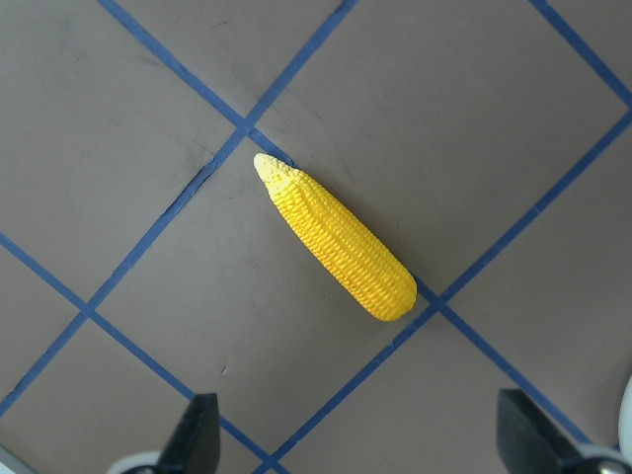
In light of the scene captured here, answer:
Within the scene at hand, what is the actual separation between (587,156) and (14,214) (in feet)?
1.712

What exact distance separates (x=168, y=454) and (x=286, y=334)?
33.3cm

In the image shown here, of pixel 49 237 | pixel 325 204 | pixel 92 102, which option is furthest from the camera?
pixel 49 237

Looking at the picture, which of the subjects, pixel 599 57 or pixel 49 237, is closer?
pixel 599 57

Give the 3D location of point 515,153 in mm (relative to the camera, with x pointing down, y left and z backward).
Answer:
(-72, -170, -398)

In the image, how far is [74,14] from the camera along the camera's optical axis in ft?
1.269

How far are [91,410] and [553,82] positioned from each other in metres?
0.537

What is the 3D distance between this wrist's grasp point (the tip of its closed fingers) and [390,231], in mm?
270

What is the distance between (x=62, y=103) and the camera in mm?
403

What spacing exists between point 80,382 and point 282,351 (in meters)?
0.210

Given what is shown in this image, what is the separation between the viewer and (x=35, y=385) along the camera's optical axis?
46.4 centimetres

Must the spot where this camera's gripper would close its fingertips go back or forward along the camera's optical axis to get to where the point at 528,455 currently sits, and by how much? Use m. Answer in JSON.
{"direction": "back", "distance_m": 0.038}

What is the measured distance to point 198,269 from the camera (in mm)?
431

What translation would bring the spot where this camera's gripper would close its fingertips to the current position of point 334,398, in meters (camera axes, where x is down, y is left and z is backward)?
(0.103, -0.002, -0.294)

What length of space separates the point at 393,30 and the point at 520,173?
0.165 metres

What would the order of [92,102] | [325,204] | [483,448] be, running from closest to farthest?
[325,204], [92,102], [483,448]

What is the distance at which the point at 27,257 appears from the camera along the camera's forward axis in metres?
0.435

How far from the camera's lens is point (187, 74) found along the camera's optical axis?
394 mm

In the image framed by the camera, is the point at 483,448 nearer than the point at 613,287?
No

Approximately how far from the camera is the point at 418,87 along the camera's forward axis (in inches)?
15.34

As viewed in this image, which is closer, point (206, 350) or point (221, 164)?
point (221, 164)

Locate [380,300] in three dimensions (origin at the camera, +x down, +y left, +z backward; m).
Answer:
(0.054, -0.050, -0.381)

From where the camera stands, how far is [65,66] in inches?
15.60

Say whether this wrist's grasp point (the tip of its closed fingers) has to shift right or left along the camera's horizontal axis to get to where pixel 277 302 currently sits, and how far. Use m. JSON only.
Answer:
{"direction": "left", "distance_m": 0.052}

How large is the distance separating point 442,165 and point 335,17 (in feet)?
0.509

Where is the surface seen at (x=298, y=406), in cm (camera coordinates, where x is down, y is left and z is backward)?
(17.0, 2.2, -45.8)

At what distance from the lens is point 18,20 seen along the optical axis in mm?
389
